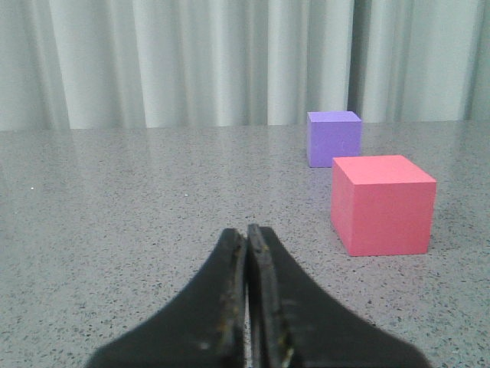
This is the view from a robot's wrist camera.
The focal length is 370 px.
Query: Were the photo reflected across its vertical midline, where would the purple cube at <334, 130> end up, right or left?
Result: left
Query: With the camera turning rightward, would whatever is at the centre of the current view leave the shot earlier or later than the purple cube at <334, 130>?
Result: earlier
Query: Which is nearer to bumping into the bottom border of the picture: the purple cube at <334, 130> or the red-pink cube at <383, 195>?
Result: the red-pink cube
